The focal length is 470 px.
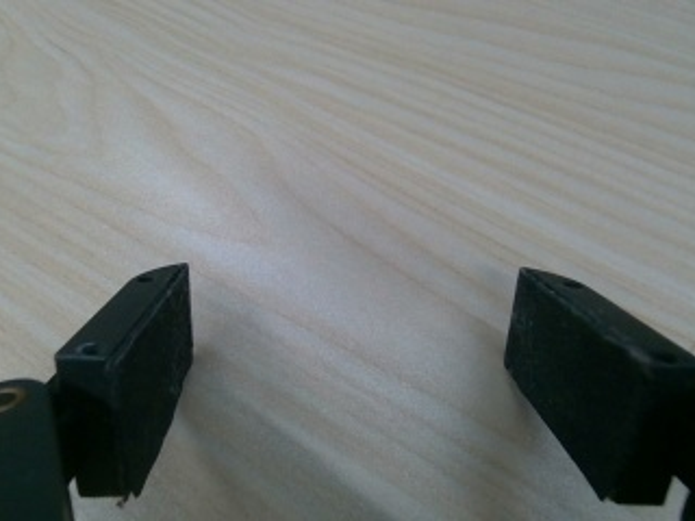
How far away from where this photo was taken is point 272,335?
11.1cm

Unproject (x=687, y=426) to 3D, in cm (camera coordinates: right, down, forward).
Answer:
(4.4, 2.2, 6.6)

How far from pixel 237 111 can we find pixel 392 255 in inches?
2.63

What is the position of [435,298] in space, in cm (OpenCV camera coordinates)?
(2.1, 0.9, 11.9)

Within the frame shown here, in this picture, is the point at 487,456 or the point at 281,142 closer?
the point at 487,456

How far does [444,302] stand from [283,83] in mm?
87

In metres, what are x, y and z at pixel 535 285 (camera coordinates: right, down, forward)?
(0.033, 0.004, 0.086)

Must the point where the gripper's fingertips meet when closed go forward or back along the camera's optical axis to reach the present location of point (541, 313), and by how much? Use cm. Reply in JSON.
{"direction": "back", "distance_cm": 2.8}

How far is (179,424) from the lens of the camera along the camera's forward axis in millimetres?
99

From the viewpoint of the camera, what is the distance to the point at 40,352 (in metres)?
0.103

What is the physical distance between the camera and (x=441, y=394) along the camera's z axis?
10.8 cm

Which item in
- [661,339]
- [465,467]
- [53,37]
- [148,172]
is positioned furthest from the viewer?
[53,37]

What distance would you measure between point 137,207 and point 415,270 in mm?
76

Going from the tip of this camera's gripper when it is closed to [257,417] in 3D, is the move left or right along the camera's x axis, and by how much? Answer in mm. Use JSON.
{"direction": "left", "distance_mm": 18}

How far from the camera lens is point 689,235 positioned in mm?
135

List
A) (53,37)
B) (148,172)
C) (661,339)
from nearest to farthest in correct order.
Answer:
(661,339) → (148,172) → (53,37)

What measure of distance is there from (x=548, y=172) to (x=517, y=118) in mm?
22

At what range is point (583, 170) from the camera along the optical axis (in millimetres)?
143

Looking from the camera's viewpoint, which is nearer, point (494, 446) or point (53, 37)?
point (494, 446)

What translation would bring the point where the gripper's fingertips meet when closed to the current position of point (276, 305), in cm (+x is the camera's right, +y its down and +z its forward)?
(-1.6, 0.4, 0.2)

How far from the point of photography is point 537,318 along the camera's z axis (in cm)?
8.6

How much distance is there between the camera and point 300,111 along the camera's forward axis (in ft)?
0.478

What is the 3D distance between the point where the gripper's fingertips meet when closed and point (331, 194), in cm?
3.1

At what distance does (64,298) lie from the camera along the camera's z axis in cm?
11.0

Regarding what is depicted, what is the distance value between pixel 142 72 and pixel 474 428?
0.144 meters

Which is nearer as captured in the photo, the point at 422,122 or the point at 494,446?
the point at 494,446

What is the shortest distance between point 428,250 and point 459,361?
0.097 feet
